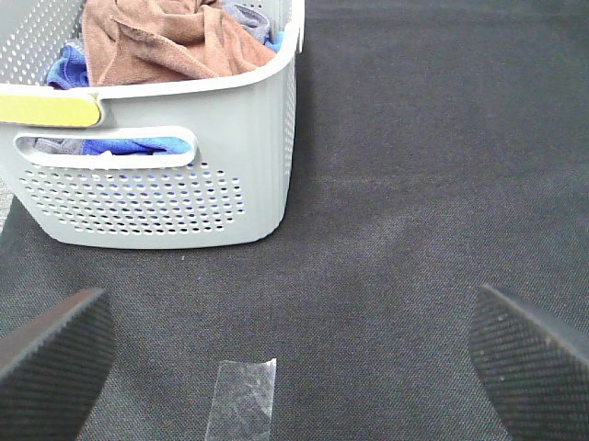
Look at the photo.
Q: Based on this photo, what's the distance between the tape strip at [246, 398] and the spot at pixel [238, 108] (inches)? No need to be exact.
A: 8 in
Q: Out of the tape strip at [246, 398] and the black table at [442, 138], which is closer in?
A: the tape strip
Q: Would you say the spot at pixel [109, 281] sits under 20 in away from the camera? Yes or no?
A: yes
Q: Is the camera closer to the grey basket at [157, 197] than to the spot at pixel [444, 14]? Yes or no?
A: yes
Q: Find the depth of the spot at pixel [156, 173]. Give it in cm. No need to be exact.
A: 33 cm
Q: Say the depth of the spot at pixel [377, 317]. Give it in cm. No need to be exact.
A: 38 cm
